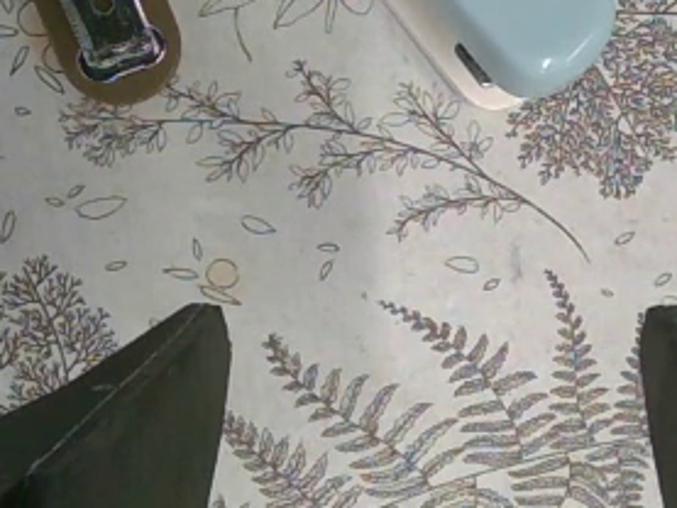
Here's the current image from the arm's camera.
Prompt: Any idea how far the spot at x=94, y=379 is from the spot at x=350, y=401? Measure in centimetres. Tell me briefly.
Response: approx 15.5 cm

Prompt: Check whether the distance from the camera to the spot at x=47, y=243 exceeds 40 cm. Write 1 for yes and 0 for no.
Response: 0

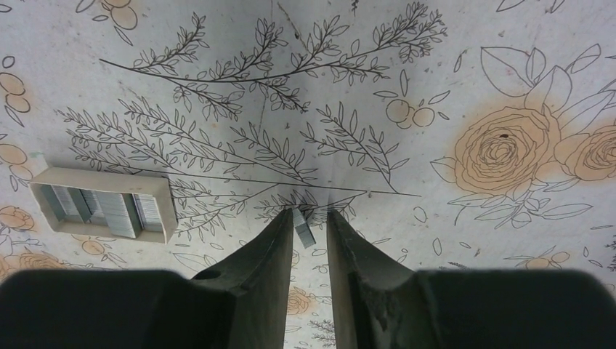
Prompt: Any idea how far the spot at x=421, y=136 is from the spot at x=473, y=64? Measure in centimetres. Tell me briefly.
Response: approx 3.1 cm

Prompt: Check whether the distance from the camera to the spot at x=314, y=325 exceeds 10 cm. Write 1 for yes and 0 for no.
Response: 1

